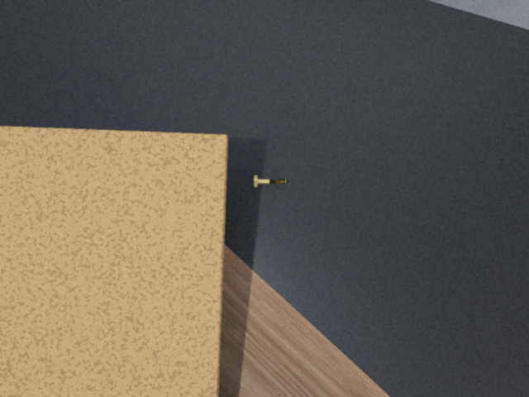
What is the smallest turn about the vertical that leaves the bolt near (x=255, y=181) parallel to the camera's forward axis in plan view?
88°

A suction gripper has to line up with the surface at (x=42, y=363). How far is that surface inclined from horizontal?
13°

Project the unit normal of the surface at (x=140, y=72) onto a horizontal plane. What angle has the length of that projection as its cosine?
90°

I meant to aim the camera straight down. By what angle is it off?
12°

